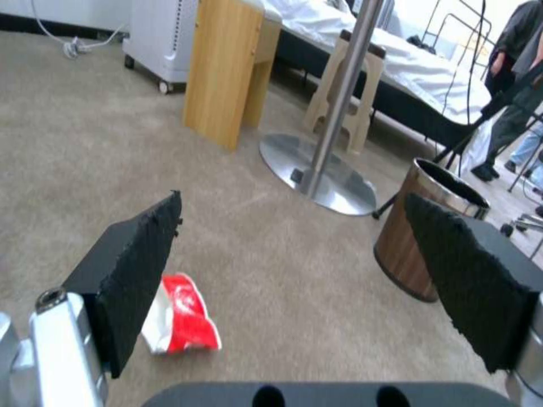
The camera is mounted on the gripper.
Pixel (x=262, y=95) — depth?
1.33 m
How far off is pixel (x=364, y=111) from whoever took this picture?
1.62 m
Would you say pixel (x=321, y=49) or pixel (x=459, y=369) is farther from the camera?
pixel (x=321, y=49)
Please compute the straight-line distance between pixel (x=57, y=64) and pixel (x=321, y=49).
1.63 m
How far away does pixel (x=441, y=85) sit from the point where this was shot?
1.77 m
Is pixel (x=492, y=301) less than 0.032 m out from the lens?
no
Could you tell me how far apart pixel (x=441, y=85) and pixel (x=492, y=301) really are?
2.07 m
